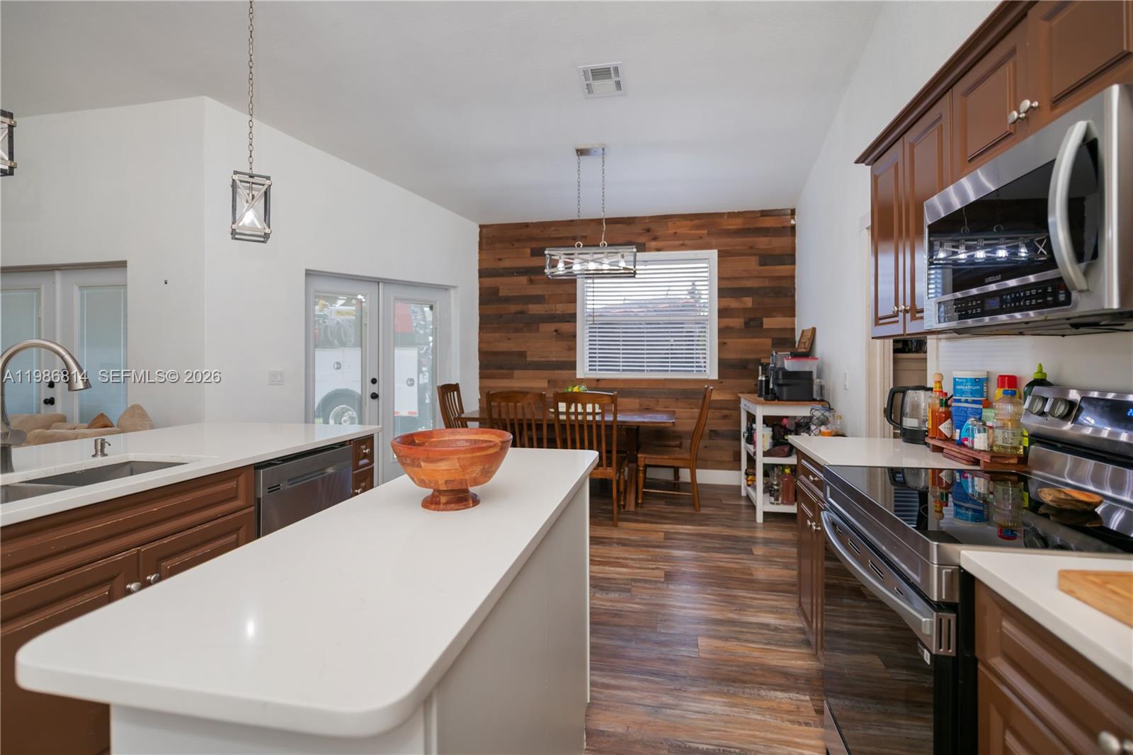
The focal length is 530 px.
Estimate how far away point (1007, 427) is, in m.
1.658
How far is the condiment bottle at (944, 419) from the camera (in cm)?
197.1
